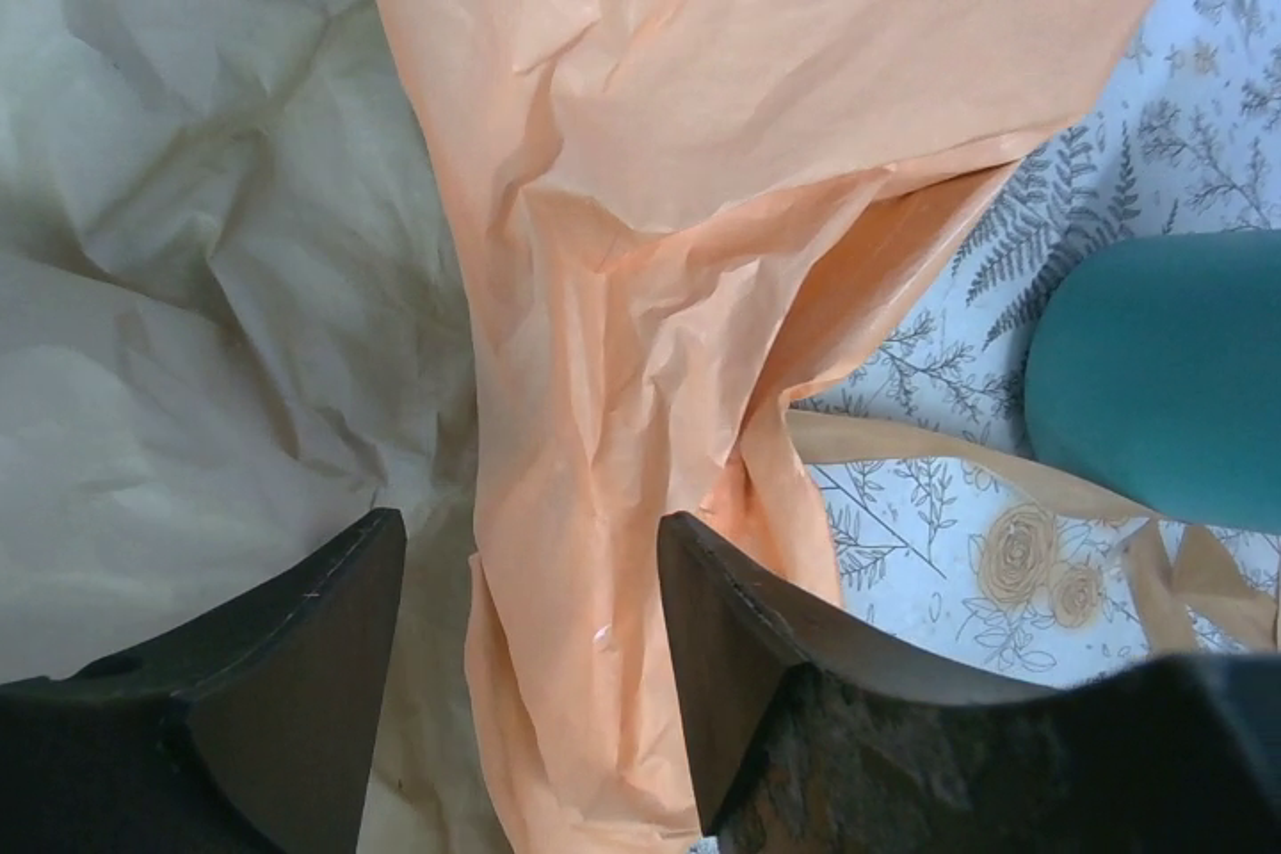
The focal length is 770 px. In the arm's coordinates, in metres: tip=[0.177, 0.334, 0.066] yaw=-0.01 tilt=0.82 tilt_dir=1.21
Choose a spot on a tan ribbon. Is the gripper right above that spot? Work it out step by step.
Tan ribbon: pixel (1200, 582)
Spot straight below the gripper: (478, 495)
Offset right in the image ~ 0.334 m
Offset up in the image ~ -0.071 m
Image right, in the arm's axes = (cos(yaw), sin(yaw)) = (cos(-0.01), sin(-0.01)) = (1.000, -0.010)
Image up, in the arm's axes = (-sin(yaw), cos(yaw)) = (0.010, 1.000)
Move = offset right * image right + offset up * image up = 0.334 * (1.000, -0.010) + (-0.071) * (0.010, 1.000) = (0.333, -0.074) m
New position = tip + move = (0.177, 0.334) + (0.333, -0.074) = (0.510, 0.260) m
Length of the move = sqrt(0.333**2 + (-0.074)**2) = 0.341 m
Lined up (within 0.02 m)? 0.341 >= 0.02, so no
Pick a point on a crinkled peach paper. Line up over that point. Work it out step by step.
Crinkled peach paper: pixel (723, 164)
Spot straight below the gripper: (478, 495)
Offset right in the image ~ 0.050 m
Offset up in the image ~ 0.075 m
Image right, in the arm's axes = (cos(yaw), sin(yaw)) = (cos(-0.01), sin(-0.01)) = (1.000, -0.010)
Image up, in the arm's axes = (-sin(yaw), cos(yaw)) = (0.010, 1.000)
Move = offset right * image right + offset up * image up = 0.050 * (1.000, -0.010) + 0.075 * (0.010, 1.000) = (0.051, 0.074) m
New position = tip + move = (0.177, 0.334) + (0.051, 0.074) = (0.228, 0.408) m
Length of the move = sqrt(0.051**2 + 0.074**2) = 0.090 m
Lined up already (within 0.02 m)? 0.090 >= 0.02, so no
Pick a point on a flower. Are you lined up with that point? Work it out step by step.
Flower: pixel (1022, 534)
Spot straight below the gripper: (478, 495)
Offset right in the image ~ 0.220 m
Offset up in the image ~ -0.038 m
Image right, in the arm's axes = (cos(yaw), sin(yaw)) = (cos(-0.01), sin(-0.01)) = (1.000, -0.010)
Image up, in the arm's axes = (-sin(yaw), cos(yaw)) = (0.010, 1.000)
Move = offset right * image right + offset up * image up = 0.220 * (1.000, -0.010) + (-0.038) * (0.010, 1.000) = (0.220, -0.040) m
New position = tip + move = (0.177, 0.334) + (0.220, -0.040) = (0.397, 0.294) m
Length of the move = sqrt(0.220**2 + (-0.040)**2) = 0.224 m
Lined up (within 0.02 m)? 0.224 >= 0.02, so no
